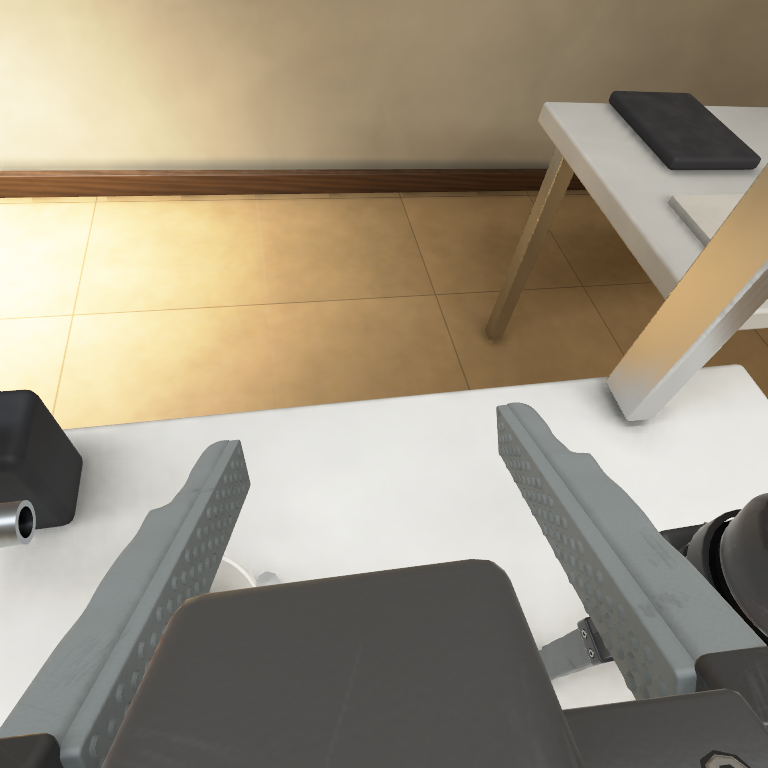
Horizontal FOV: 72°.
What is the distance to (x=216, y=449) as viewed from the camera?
6.18 inches

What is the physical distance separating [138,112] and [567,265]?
1.701 metres

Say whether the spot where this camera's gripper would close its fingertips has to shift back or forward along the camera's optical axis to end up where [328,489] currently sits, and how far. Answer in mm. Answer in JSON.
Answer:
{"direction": "forward", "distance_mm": 258}

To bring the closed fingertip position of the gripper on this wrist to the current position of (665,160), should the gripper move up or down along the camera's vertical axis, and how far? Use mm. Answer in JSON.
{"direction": "up", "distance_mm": 488}

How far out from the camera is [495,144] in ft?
7.365

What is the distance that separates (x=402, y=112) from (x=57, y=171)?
1.318m

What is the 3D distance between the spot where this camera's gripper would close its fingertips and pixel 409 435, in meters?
0.300

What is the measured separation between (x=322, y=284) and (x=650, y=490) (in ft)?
5.071

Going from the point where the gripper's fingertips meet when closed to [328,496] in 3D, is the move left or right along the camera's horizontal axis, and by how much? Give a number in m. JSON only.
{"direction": "left", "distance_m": 0.041}

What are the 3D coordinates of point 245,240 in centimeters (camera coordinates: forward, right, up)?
(196.2, -52.0, 53.9)

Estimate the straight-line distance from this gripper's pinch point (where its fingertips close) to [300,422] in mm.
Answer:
301

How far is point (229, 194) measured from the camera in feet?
6.936

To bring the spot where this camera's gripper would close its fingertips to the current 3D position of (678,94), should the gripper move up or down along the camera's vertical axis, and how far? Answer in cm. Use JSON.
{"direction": "up", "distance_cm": 72.0}

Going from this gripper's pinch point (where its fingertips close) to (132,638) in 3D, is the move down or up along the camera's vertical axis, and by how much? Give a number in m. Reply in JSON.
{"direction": "down", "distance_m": 0.023}

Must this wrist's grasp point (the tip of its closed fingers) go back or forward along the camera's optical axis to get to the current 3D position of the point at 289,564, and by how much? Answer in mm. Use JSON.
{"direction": "forward", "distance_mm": 218}

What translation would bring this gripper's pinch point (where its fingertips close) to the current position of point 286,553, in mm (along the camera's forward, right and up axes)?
(223, -69, -107)

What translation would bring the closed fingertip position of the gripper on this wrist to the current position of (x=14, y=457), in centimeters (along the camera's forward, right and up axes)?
(14.7, -21.8, -2.4)

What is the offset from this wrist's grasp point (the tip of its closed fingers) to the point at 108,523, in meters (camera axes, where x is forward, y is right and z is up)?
(0.221, -0.201, -0.084)

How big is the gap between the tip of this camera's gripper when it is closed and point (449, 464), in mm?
295

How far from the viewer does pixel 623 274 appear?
210.0 centimetres
